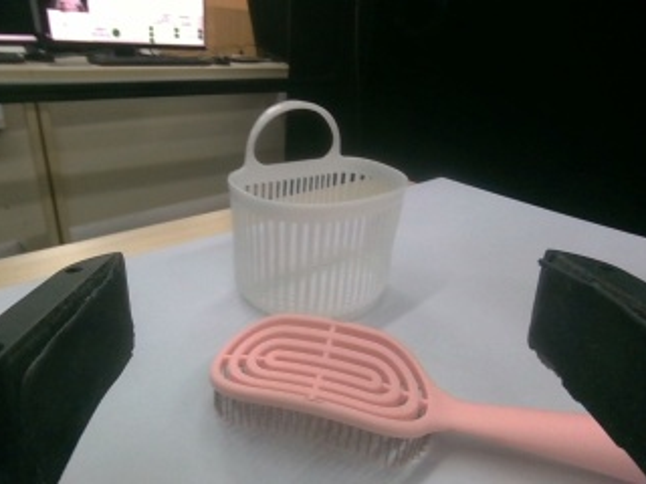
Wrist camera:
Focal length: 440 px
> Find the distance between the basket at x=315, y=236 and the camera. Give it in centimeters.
27.6 cm or so.
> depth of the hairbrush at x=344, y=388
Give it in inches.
Somewhere near 8.3 in.
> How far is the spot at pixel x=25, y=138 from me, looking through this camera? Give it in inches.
Around 46.2 in.
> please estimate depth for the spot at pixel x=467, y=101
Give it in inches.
I'd say 51.4 in.
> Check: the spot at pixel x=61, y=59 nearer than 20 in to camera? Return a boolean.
False
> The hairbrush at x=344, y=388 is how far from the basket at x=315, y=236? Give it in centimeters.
I get 9.9 cm.
